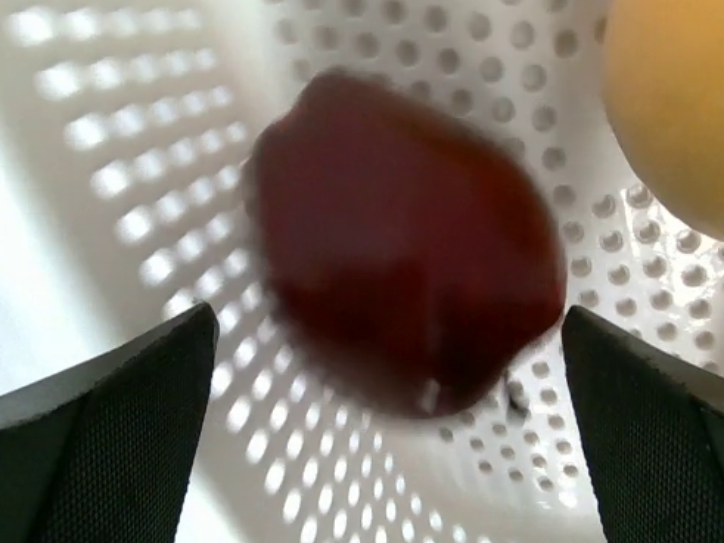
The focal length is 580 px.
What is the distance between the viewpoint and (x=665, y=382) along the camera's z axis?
0.275ft

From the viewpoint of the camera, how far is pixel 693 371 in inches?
3.48

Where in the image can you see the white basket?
(103, 151)

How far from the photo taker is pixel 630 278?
0.175m

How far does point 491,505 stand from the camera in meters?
0.232

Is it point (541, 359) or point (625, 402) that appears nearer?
point (625, 402)

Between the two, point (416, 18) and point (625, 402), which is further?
point (416, 18)

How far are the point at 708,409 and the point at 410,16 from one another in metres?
0.131

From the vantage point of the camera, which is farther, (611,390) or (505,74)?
(505,74)

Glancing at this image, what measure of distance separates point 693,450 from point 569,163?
108 millimetres

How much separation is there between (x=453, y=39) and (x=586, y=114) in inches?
1.71

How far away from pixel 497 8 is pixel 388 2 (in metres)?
0.031

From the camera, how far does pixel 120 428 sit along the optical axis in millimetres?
90

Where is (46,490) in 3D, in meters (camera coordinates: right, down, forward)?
(-0.040, 0.028, 0.072)

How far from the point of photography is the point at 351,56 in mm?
170

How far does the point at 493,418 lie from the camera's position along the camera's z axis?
216 millimetres

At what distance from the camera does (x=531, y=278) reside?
0.119 meters

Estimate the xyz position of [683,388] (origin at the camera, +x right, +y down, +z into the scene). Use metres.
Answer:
(0.046, 0.017, 0.079)
